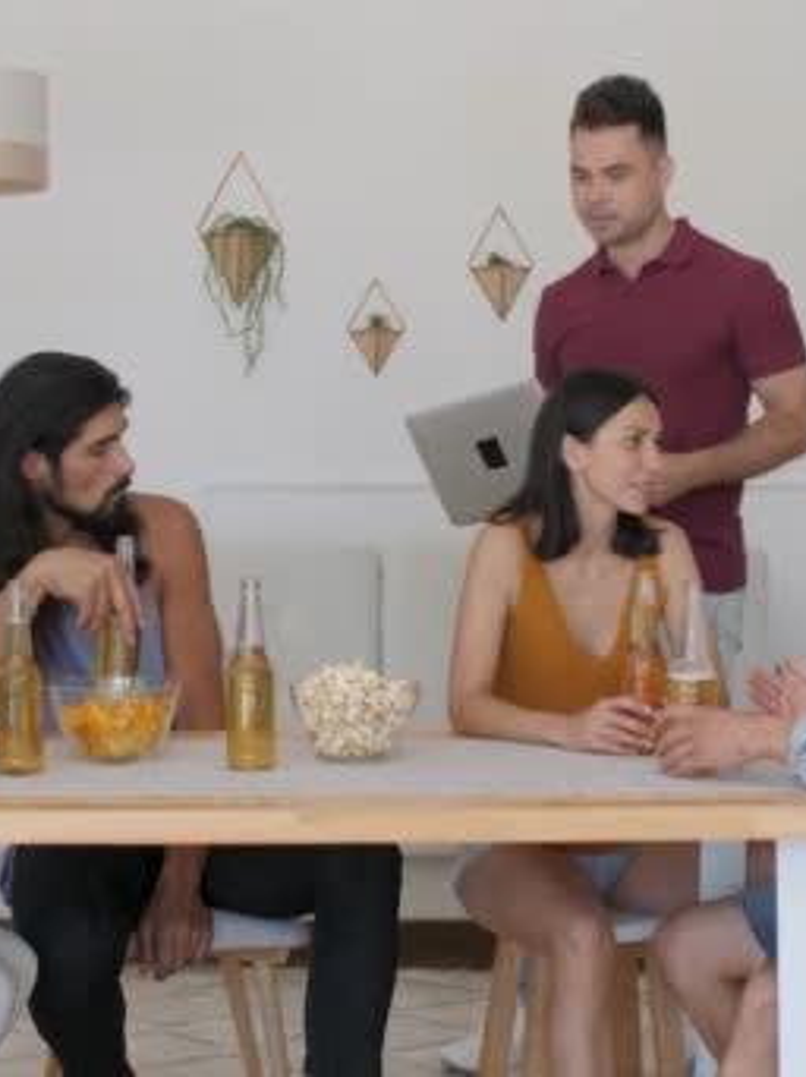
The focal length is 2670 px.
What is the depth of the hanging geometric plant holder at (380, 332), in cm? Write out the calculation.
Edge pixels: (373, 278), (376, 376)
Actual size ≈ 21.0 cm
Size in the image = sqrt((376 - 373)^2 + (376 - 278)^2) = 98 px
Depth = focal length * actual size / size in the image = 2670 * 21.0 / 98 = 572.1 cm
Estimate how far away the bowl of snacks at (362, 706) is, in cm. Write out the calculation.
Edge pixels: (292, 699), (417, 699)
Actual size ≈ 14.1 cm
Size in the image = 417 - 292 = 125 px
Depth = focal length * actual size / size in the image = 2670 * 14.1 / 125 = 301.2 cm
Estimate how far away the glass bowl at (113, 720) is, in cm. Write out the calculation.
Edge pixels: (51, 696), (176, 696)
Actual size ≈ 14.1 cm
Size in the image = 176 - 51 = 125 px
Depth = focal length * actual size / size in the image = 2670 * 14.1 / 125 = 301.2 cm
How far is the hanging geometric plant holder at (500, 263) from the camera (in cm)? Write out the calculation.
Edge pixels: (499, 205), (502, 321)
Actual size ≈ 25.1 cm
Size in the image = sqrt((502 - 499)^2 + (321 - 205)^2) = 116 px
Depth = focal length * actual size / size in the image = 2670 * 25.1 / 116 = 577.7 cm
